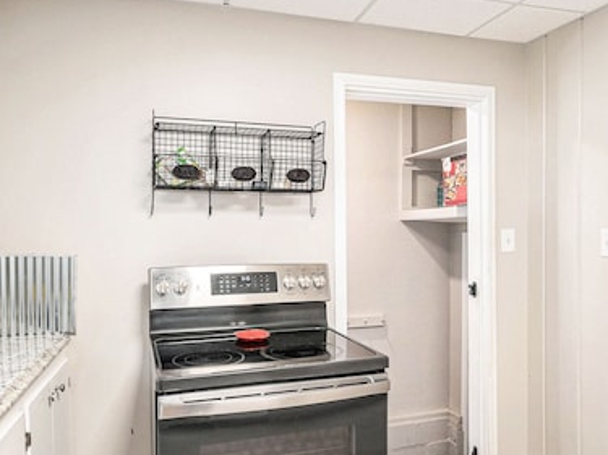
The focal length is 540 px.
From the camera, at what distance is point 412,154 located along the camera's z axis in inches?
136

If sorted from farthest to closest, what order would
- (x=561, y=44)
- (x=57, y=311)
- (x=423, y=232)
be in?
(x=423, y=232), (x=561, y=44), (x=57, y=311)

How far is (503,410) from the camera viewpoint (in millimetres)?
2778

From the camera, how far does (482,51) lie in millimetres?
2751

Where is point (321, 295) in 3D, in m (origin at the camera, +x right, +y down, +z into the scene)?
(0.08, 0.30, 2.36)

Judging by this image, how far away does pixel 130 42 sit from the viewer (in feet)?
7.41

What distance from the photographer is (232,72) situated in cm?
237

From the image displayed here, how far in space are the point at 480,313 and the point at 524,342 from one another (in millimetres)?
295

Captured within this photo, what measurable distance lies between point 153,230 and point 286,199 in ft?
1.96

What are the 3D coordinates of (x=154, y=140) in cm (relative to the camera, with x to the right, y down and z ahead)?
(-62, -36, 225)

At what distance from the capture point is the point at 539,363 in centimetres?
273

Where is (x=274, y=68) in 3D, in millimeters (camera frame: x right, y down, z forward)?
(-130, -715, 2425)

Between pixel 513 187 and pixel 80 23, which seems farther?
pixel 513 187

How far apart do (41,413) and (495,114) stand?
241 cm

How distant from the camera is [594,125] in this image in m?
2.41

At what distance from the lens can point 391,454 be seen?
3.46m

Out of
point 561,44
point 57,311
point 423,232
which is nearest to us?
point 57,311

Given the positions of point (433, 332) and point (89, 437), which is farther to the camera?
point (433, 332)

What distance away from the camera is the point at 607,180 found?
2330 mm

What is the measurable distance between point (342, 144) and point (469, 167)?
759 mm

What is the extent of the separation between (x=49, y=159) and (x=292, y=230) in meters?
1.05

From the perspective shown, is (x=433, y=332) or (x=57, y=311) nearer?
(x=57, y=311)

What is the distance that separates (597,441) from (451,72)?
6.07 ft
